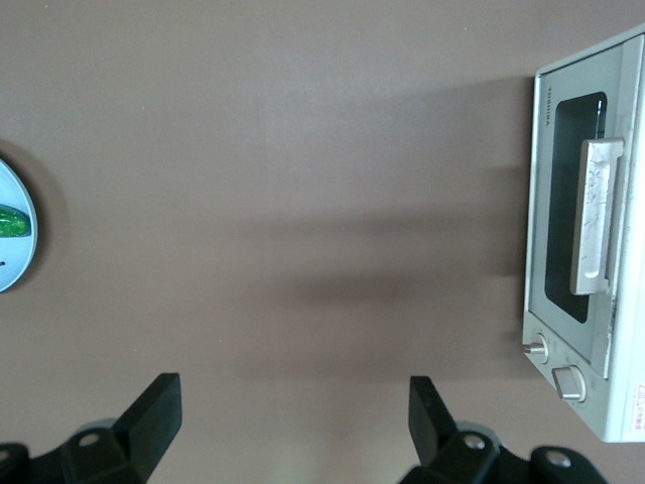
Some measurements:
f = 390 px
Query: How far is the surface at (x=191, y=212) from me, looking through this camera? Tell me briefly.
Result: Somewhere near 533 mm.
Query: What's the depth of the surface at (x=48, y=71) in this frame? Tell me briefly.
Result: I'd estimate 499 mm.
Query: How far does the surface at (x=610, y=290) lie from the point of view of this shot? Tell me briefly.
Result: Looks like 332 mm.
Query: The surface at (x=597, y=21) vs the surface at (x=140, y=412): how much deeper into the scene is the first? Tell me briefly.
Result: 354 mm behind.
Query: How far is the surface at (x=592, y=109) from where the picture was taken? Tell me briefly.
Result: 351 mm.
